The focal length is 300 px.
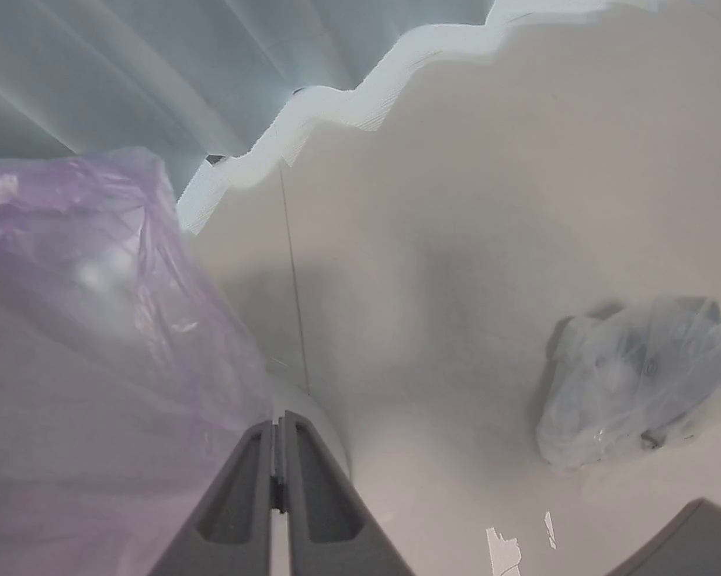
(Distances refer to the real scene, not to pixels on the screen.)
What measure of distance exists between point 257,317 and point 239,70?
342mm

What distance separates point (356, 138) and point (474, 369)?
30.3 cm

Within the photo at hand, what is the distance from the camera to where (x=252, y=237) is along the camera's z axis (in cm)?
35.2

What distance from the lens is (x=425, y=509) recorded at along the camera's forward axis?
0.183 m

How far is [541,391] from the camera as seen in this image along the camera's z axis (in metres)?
0.189

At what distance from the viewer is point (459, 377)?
21.7 cm

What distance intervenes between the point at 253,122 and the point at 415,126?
0.233 metres

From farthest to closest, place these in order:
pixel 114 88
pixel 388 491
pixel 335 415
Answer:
pixel 114 88 > pixel 335 415 > pixel 388 491

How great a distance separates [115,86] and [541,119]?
0.561 metres

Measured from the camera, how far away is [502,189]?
266mm

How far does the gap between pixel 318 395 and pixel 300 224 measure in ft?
0.618

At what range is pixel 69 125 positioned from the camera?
26.9 centimetres

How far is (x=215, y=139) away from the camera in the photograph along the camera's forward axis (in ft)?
1.261

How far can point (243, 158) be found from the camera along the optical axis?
1.445 ft

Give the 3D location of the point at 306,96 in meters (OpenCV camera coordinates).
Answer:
(-0.077, -0.320, 0.446)

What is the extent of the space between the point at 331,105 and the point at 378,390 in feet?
1.352

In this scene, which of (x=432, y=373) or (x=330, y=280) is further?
(x=330, y=280)

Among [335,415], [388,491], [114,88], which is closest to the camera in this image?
[388,491]

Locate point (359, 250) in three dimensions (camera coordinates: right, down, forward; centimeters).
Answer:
(-0.1, -3.6, 29.5)

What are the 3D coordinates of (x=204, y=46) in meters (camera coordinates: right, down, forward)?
(-0.183, -0.315, 0.283)

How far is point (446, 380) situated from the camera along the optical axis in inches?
8.62

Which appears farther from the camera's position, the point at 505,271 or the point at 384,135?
the point at 384,135
